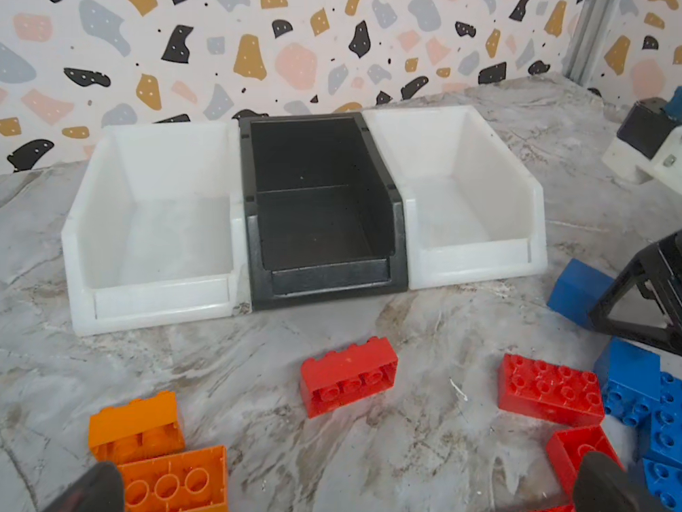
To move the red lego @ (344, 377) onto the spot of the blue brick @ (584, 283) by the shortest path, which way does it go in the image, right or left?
right

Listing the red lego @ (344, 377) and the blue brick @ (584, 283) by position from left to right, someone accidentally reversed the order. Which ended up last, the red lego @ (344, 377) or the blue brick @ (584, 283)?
the red lego

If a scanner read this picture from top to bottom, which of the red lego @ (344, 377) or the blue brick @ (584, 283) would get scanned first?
the blue brick

